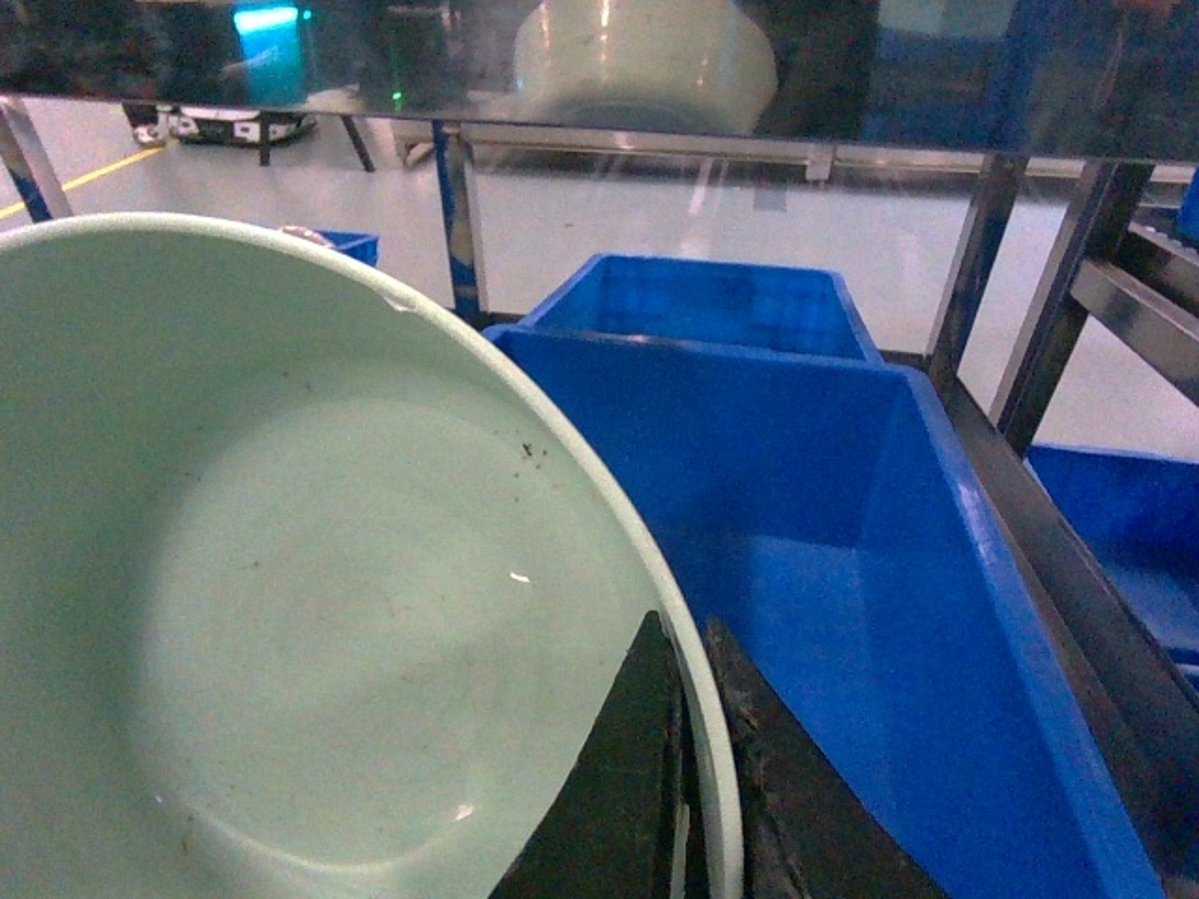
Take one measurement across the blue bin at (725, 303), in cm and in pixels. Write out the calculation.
Real size ≈ 32.6 cm
Edge pixels: (561, 287), (859, 317)
Size in the image = √((859 - 561)² + (317 - 287)²) = 300 px
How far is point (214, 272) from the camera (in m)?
0.082
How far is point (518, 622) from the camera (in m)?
0.112
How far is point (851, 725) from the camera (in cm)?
48.6
